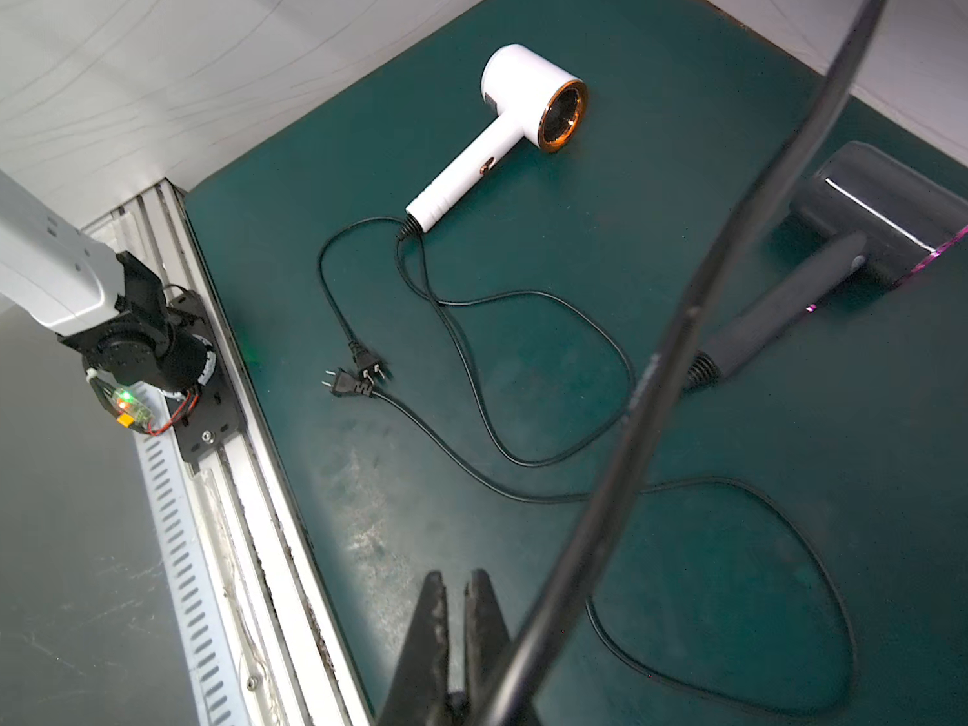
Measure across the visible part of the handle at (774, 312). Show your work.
Physical size ≈ 16.7 cm
Edges: (713, 363), (866, 238)
Size in pixels = √((866 − 713)² + (363 − 238)²) = 198 px
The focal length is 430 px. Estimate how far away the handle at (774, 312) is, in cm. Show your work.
Distance from the camera = focal length × physical size ÷ size in pixels = 430 × 16.7 ÷ 198 = 36.3 cm
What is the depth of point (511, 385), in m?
0.432
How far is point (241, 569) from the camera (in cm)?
41.0
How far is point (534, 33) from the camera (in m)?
0.628
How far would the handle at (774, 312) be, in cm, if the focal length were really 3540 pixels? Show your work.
Distance from the camera = focal length × physical size ÷ size in pixels = 3540 × 16.7 ÷ 198 = 298.6 cm
